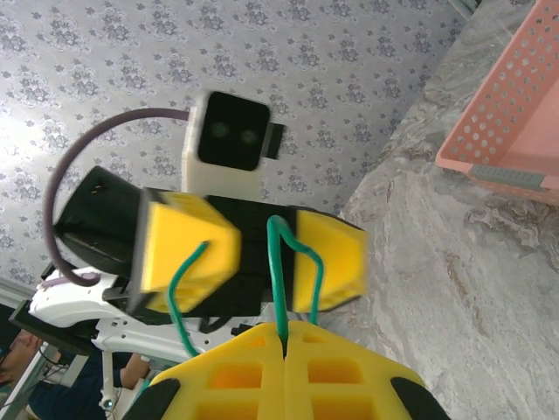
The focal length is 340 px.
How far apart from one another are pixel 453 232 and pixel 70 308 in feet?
1.570

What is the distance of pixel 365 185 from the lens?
0.700 metres

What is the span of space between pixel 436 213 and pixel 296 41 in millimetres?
442

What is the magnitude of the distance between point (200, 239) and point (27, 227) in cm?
72.8

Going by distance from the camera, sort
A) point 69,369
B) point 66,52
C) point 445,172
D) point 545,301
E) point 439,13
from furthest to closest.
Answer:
point 69,369 → point 439,13 → point 66,52 → point 445,172 → point 545,301

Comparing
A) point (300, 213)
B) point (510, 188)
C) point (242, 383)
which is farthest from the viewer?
point (510, 188)

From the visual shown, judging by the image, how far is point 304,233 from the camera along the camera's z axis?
185mm

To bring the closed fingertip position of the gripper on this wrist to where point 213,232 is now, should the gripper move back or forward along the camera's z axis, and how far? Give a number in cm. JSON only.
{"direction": "forward", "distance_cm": 2.7}

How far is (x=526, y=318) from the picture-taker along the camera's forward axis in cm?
31.8

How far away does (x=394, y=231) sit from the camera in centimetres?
54.7

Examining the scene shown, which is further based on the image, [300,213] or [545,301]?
[545,301]

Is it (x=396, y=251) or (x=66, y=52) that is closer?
(x=396, y=251)

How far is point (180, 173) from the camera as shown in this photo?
705mm

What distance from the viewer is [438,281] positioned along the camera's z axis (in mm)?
424

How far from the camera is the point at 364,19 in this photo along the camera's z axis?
0.703 m

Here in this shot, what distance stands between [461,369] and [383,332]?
12.3 cm

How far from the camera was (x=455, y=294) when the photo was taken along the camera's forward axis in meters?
0.396

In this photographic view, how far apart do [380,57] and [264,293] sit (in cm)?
68.6

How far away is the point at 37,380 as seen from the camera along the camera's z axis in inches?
30.34

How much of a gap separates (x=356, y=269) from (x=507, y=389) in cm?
26.7

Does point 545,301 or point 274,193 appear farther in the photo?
point 274,193

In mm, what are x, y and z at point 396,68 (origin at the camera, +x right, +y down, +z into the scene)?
(255, -311, 744)

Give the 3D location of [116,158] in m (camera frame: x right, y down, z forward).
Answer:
(-0.325, -0.102, 0.672)

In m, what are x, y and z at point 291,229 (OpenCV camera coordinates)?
(0.006, 0.011, 0.195)

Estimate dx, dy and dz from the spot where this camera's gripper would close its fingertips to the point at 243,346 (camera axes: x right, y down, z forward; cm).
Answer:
(-1.0, -0.5, -1.6)

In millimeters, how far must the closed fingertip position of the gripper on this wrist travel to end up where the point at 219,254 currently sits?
39

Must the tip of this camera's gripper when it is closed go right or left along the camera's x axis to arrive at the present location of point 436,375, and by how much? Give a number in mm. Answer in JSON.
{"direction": "right", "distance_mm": 167}
